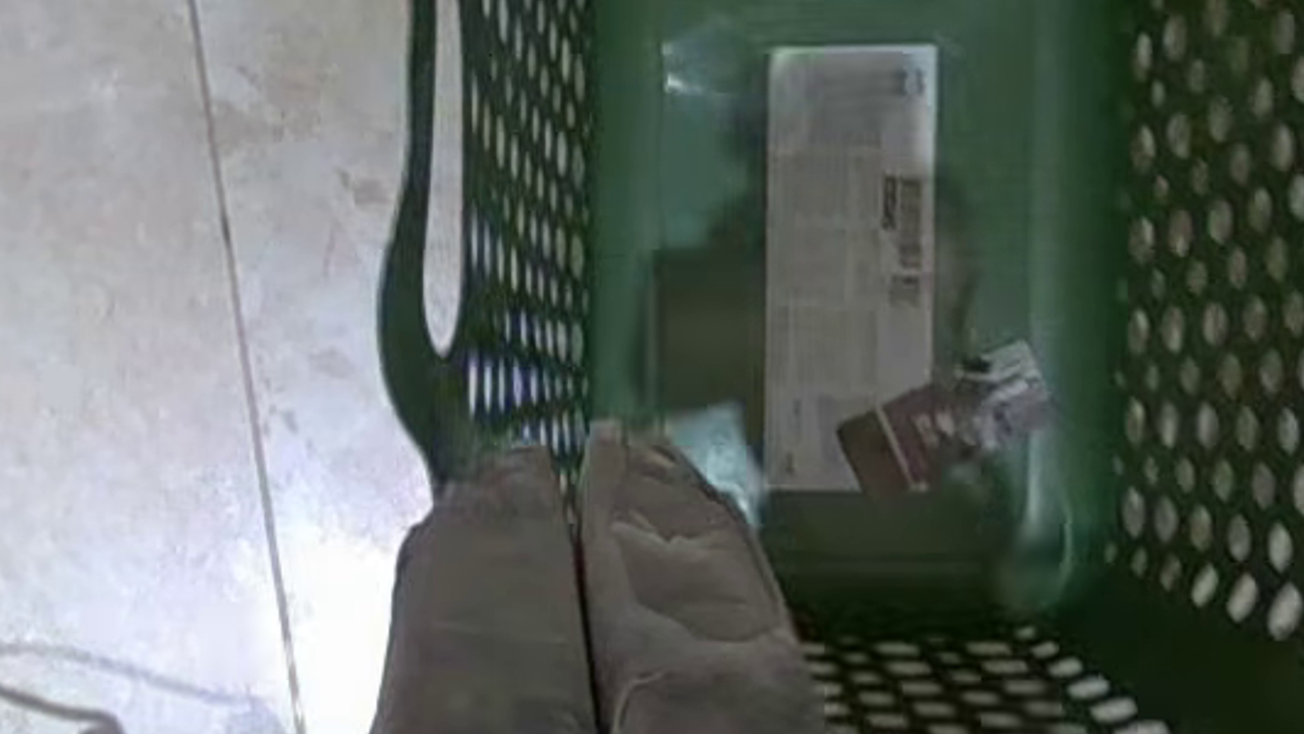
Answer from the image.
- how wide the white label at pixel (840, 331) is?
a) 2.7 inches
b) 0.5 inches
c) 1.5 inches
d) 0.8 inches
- a
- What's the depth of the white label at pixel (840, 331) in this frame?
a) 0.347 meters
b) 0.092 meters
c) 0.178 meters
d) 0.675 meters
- d
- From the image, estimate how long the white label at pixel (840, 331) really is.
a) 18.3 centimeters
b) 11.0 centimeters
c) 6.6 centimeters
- a
